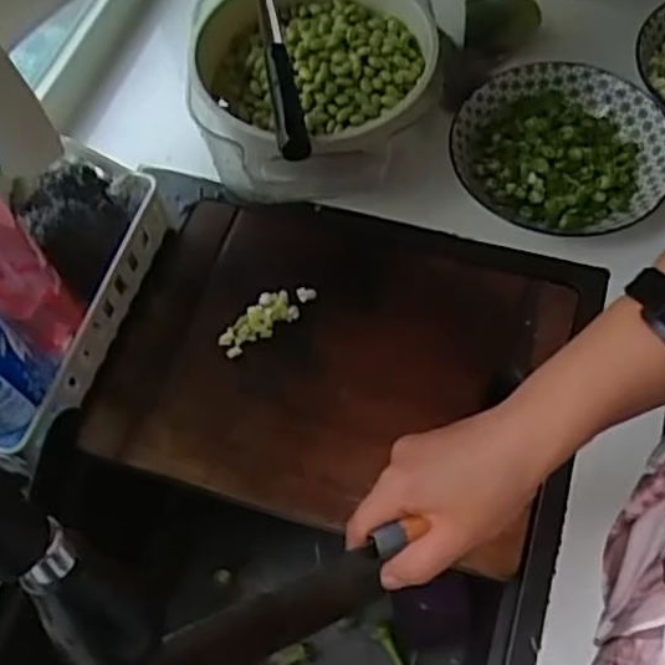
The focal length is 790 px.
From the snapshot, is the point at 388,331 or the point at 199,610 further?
the point at 199,610

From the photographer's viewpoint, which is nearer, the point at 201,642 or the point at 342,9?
the point at 201,642

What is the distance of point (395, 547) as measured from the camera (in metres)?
0.460

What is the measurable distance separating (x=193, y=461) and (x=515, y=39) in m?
0.541

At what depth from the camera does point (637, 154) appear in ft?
2.393

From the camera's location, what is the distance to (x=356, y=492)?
61.8 centimetres

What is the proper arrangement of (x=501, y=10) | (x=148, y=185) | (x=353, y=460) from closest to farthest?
1. (x=353, y=460)
2. (x=148, y=185)
3. (x=501, y=10)

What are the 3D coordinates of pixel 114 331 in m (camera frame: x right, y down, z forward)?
(-0.183, -0.001, 0.680)

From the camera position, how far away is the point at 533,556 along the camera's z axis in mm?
572

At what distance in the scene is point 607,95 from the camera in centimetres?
75.5

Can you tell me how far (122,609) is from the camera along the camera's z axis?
1.160ft

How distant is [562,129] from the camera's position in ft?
2.357

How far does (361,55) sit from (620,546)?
479mm

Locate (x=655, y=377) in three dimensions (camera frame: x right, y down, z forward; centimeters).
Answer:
(17.3, 2.4, 41.4)

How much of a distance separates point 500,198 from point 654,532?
36.4 centimetres

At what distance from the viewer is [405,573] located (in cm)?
45.7

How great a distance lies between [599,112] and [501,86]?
0.102 metres

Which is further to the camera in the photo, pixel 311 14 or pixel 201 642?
pixel 311 14

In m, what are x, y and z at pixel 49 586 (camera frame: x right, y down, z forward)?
(-0.110, 0.099, 0.318)

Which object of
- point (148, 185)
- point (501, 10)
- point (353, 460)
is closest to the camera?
point (353, 460)

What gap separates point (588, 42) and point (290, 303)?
0.518 m

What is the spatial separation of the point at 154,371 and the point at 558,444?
0.368 m

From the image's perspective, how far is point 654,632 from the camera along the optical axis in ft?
1.234
